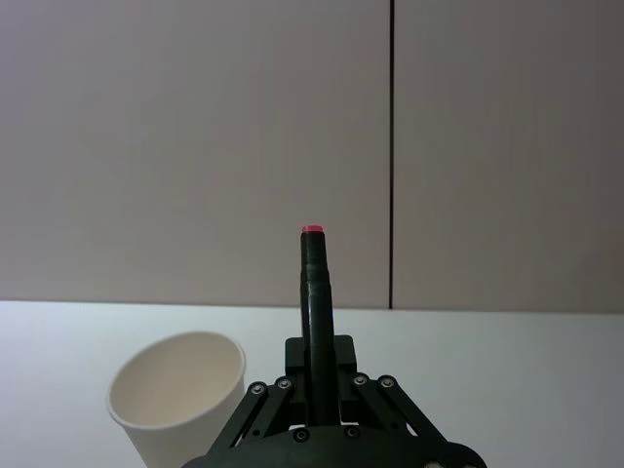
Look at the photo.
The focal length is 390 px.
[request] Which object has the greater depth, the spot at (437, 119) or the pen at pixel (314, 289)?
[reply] Looks like the spot at (437, 119).
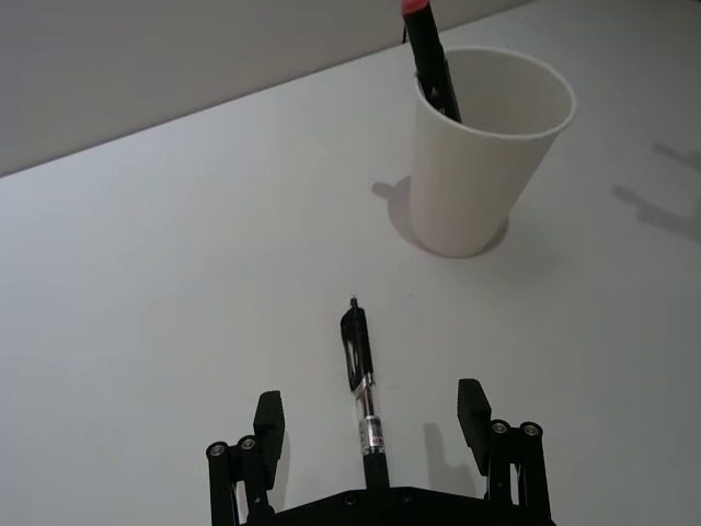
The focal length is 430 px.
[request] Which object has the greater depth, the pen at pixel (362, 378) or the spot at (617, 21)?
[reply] Looks like the spot at (617, 21).
